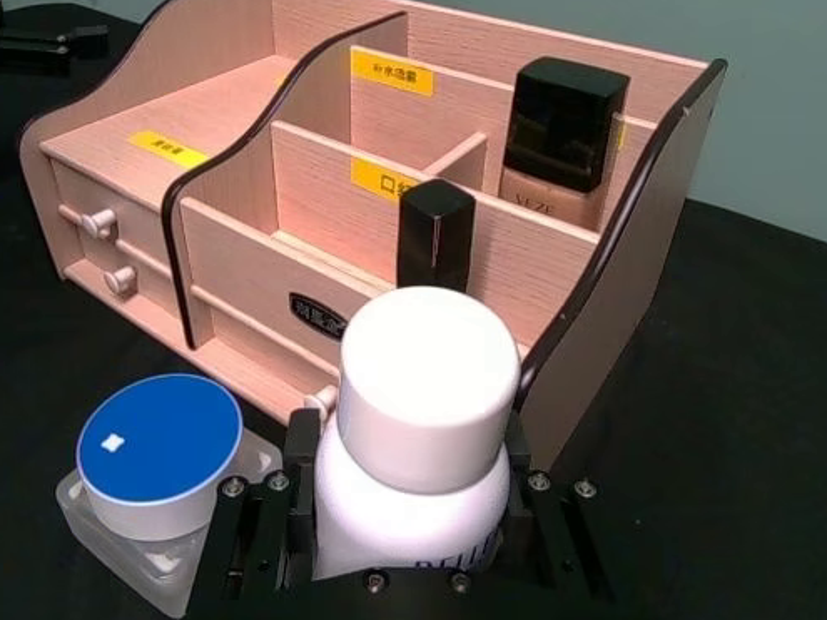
Measured from the camera, the bottle at pixel <413, 475> is 4.7 in away.
A grasp on the blue lid requires a jaw opening of about 2.1 in.
The blue lid sits 8.5 in from the camera.
